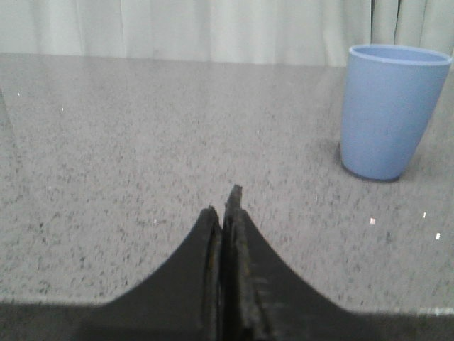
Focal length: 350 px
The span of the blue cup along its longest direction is 12 centimeters.
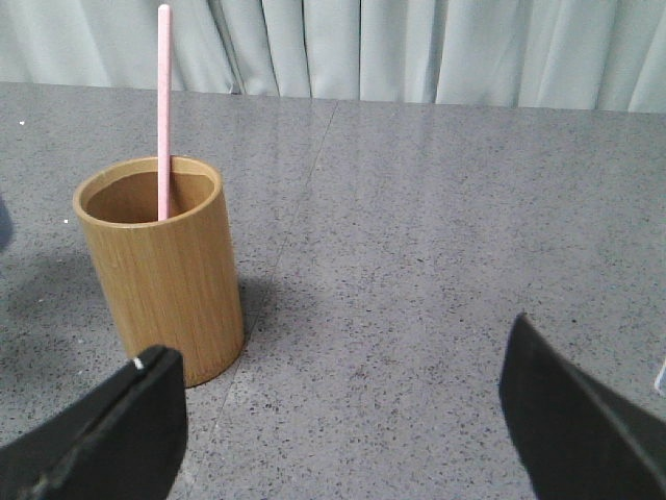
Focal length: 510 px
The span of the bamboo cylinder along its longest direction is 15 centimeters.
